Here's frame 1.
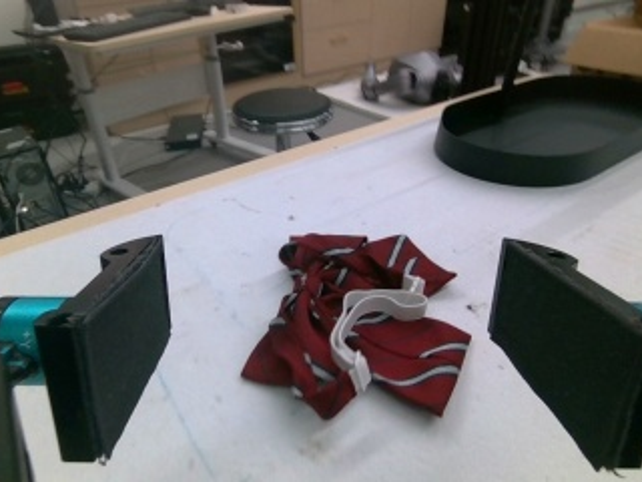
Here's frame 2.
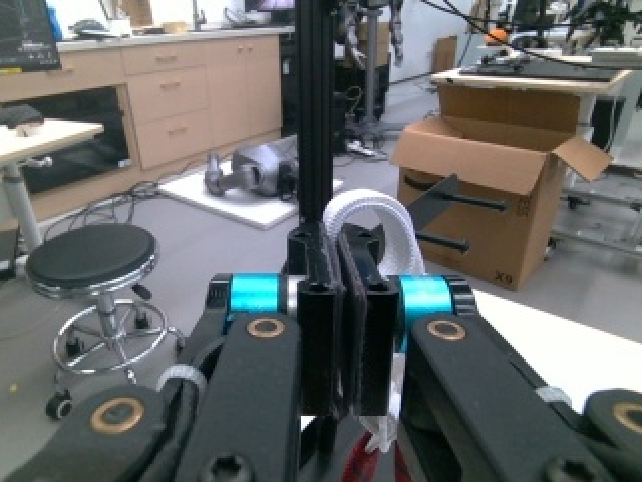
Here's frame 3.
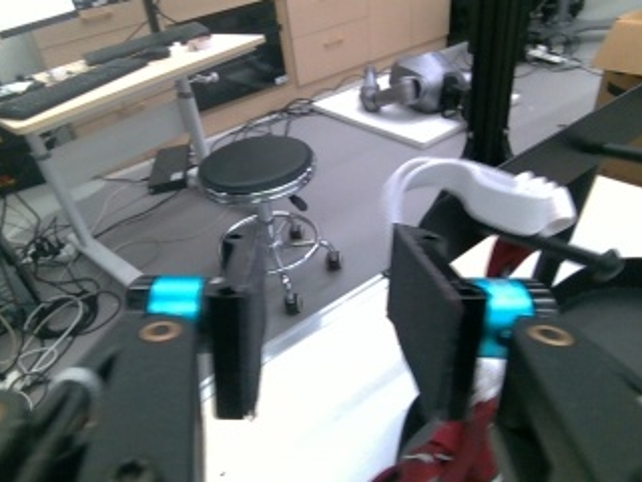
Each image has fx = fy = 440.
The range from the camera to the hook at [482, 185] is 0.12 meters.
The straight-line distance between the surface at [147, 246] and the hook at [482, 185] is 1.66 meters.
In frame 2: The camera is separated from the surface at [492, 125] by 1.77 meters.
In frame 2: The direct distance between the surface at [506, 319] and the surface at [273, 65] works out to 3.14 meters.
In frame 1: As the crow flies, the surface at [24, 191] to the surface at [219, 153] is 0.92 meters.
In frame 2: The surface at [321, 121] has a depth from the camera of 1.26 meters.
